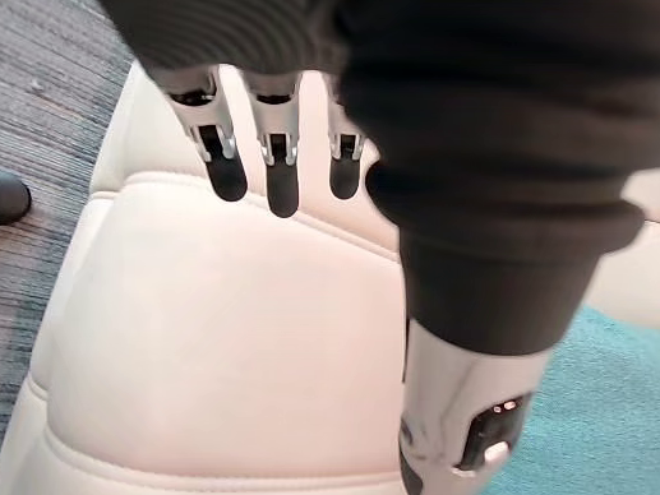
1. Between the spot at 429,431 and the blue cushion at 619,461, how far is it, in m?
0.327m
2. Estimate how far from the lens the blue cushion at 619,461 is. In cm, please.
28.6cm
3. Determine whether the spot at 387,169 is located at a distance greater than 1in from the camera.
yes
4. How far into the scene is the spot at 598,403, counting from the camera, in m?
0.296m
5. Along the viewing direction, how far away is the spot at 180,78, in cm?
11.1cm
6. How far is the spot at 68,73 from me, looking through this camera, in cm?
56.7cm
